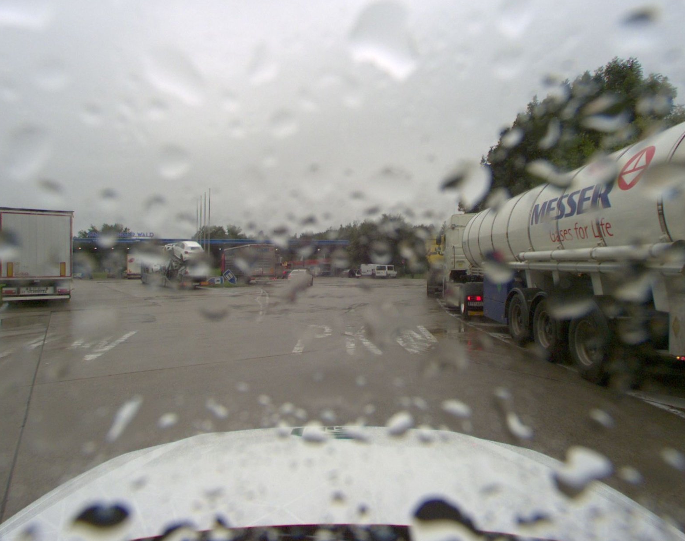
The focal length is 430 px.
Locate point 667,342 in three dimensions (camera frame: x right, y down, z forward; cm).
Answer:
(304, 67, 422)

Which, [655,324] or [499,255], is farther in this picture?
[499,255]

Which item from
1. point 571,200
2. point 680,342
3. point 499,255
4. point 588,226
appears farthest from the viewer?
point 499,255

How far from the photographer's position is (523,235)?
8.62 m

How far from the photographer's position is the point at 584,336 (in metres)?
6.17

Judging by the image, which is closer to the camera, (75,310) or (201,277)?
(75,310)

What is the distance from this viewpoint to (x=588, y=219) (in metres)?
6.16

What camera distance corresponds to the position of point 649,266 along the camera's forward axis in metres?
4.93

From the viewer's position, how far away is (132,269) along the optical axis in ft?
223

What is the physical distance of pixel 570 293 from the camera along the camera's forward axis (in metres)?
6.63

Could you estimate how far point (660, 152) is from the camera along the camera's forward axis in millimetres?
4874

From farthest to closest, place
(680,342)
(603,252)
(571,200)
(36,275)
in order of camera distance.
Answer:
1. (36,275)
2. (571,200)
3. (603,252)
4. (680,342)

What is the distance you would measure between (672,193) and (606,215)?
1.13 meters

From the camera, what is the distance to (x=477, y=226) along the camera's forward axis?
12.2 meters

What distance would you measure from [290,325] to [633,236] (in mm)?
7769

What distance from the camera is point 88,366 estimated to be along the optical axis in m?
6.43

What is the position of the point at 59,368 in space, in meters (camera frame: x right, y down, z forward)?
(-4.24, 1.44, 6.18)

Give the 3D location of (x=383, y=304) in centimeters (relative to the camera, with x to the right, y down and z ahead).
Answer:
(159, 137, 1779)

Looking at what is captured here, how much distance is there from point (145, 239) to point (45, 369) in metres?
74.3

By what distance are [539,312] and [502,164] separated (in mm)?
16195

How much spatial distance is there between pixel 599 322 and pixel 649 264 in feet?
3.30

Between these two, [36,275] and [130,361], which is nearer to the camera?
[130,361]

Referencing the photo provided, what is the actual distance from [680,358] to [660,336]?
0.78 feet
